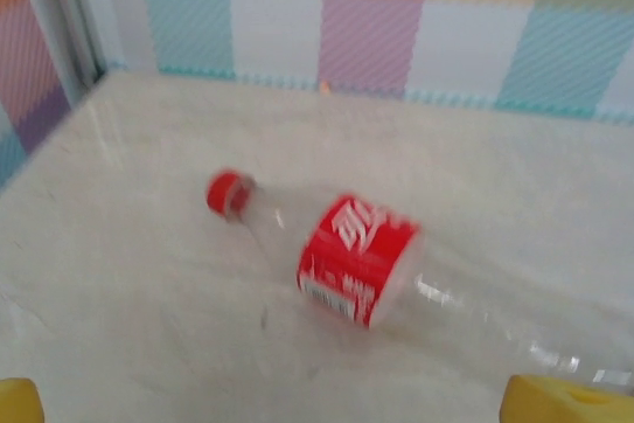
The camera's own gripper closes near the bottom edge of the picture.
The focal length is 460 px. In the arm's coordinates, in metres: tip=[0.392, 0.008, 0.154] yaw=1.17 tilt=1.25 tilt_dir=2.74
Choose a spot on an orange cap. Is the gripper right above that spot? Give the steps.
Orange cap: at (230, 187)
Where the gripper would land: below the picture
Error right in the picture ≈ -0.022 m
Error up in the picture ≈ 0.180 m
Picture right, in the arm's axes = (cos(yaw), sin(yaw)) = (cos(1.17), sin(1.17)) = (0.390, 0.921)
Picture up, in the arm's axes = (-sin(yaw), cos(yaw)) = (-0.921, 0.390)
Move = error right × picture right + error up × picture up = -0.022 × (0.390, 0.921) + 0.180 × (-0.921, 0.390) = (-0.174, 0.050) m
New position = tip + move = (0.392, 0.008) + (-0.174, 0.050) = (0.218, 0.058) m
Length of the move = √((-0.174)² + 0.050²) = 0.181 m
Lined up (within 0.02 m)? 0.181 ≥ 0.02, so no
